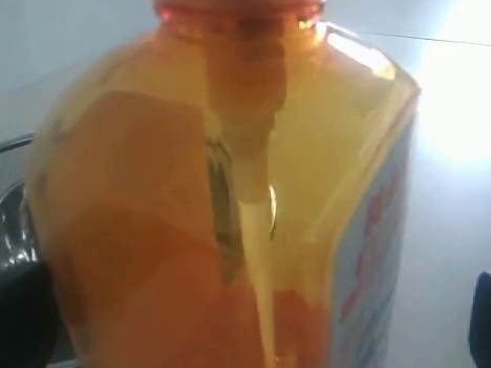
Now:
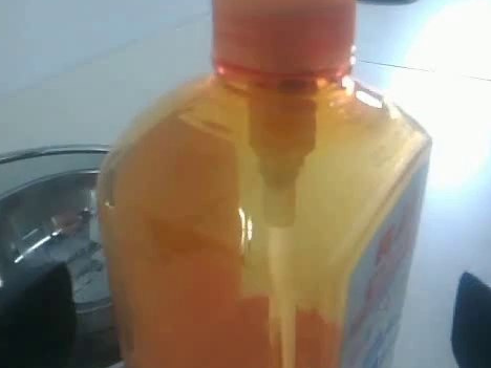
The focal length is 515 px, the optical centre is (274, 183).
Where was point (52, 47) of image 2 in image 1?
[76, 33]
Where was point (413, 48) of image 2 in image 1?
[442, 21]
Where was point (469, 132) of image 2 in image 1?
out of view
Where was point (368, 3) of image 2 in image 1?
out of view
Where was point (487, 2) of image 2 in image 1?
out of view
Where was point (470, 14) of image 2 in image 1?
out of view
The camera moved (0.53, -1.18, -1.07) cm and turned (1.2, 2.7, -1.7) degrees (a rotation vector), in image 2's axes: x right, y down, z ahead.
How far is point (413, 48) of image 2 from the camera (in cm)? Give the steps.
Same point in image 1: (442, 21)
Lens distortion: small
Corrected for the turn = (442, 21) rotated by (-1.2, -2.7, 1.7) degrees = (419, 40)
Parallax in y = 40 − 48 = -8 px, too small to triangulate
Estimated depth ≈ 88.3 cm
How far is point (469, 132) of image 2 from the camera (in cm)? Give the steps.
Same point in image 1: out of view, so can't triangulate
Estimated depth ≈ 60.5 cm
